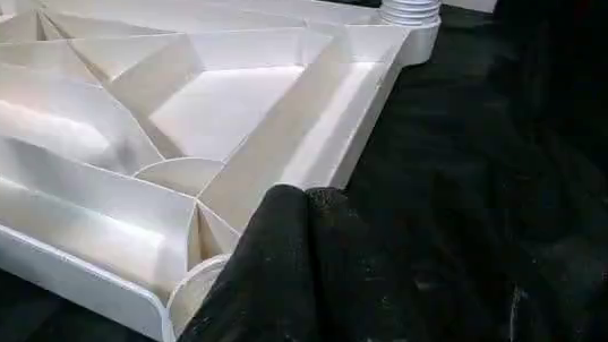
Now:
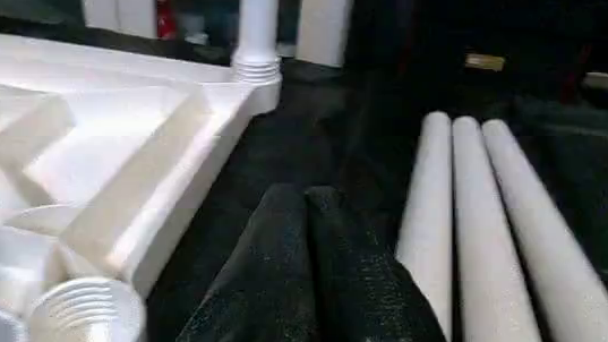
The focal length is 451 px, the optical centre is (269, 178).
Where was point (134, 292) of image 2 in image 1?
hidden
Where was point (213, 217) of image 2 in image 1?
[372, 185]
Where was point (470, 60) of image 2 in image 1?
out of view
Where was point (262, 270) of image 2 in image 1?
on the gripper
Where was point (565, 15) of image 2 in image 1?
out of view
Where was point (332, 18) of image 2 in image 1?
out of view
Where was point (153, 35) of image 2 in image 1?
out of view
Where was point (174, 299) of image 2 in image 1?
hidden
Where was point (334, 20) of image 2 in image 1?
out of view
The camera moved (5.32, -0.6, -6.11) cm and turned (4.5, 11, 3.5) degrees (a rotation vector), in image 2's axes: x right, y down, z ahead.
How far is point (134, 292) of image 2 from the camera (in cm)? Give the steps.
In image 1: hidden, so can't triangulate
Estimated depth ≈ 24.0 cm
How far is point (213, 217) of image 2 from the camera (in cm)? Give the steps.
In image 1: (372, 185)
Lens distortion: small
With the camera's turn undone = (372, 185) rotated by (-4.5, -11, -3.5) degrees = (285, 216)
Shift in x = 285 - 213 = 72 px
Pixels from centre = 285 - 269 = 16 px
Depth = (focal length × move right - pixels from centre × move ahead) / shift = (451 × 5.32 - 16 × (-6.11)) / 72 = (2399.32 - (-97.76)) / 72 = 2497.08 / 72 = 34.7 cm
